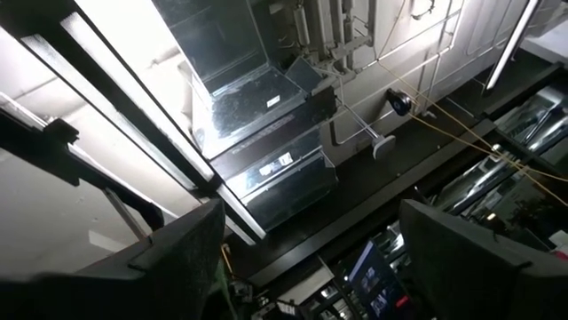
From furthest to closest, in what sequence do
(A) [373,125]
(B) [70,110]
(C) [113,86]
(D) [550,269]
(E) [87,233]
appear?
1. (A) [373,125]
2. (E) [87,233]
3. (B) [70,110]
4. (C) [113,86]
5. (D) [550,269]

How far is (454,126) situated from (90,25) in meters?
4.29

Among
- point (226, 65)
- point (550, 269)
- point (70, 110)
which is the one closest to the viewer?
point (550, 269)

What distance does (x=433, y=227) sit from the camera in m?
0.09

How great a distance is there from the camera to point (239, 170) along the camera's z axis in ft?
8.92

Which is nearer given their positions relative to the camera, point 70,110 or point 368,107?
point 70,110

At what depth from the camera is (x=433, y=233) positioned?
0.279 feet

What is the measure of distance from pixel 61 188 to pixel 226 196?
58.00 inches

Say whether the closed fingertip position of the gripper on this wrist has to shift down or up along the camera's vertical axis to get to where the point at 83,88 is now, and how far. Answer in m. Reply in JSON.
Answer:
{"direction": "up", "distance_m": 0.304}

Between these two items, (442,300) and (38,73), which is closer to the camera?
(442,300)

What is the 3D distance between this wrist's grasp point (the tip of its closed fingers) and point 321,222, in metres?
3.70

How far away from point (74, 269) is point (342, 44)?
3429 mm

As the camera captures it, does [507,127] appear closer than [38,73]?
No

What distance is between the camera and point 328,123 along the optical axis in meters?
3.50

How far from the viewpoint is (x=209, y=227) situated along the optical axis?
0.291 ft

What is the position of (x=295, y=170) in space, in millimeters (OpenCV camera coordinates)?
(62, 104, 3227)

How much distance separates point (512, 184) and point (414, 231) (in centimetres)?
460.2

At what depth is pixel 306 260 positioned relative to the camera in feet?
12.05

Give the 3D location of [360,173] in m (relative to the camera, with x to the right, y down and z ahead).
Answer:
(0.970, 0.175, 3.936)

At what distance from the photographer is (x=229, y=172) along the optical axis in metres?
2.65

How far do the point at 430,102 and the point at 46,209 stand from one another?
15.700 feet

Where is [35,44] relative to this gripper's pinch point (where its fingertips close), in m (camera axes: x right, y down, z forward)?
(-0.855, -0.404, 0.842)

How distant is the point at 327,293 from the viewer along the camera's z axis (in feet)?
11.51

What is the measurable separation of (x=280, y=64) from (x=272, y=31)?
397 mm

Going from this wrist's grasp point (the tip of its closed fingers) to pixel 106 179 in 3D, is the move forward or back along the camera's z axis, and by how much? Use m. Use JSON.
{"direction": "forward", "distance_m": 0.741}

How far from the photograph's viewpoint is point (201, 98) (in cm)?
189.1

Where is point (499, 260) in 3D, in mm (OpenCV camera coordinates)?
(46, 22, 63)
